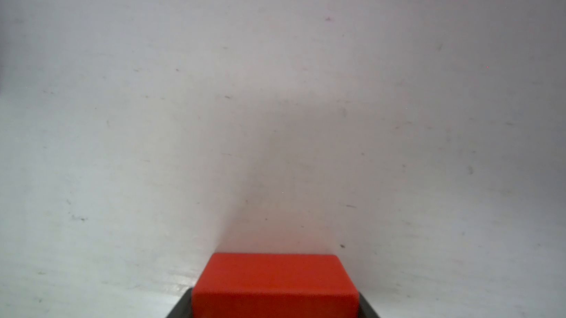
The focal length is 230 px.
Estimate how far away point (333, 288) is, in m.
0.084
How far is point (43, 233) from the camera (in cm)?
10.6
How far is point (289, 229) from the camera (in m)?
0.110
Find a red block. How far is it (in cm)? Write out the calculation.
Position in the image: (275, 305)
Opposite edges: (193, 309), (357, 312)
Size in the image = √((357 - 193)² + (312 - 309)²) = 164 px
Real size ≈ 5.7 cm
Distance = focal length · real size / size in the image = 230 · 5.7 / 164 = 8.0 cm
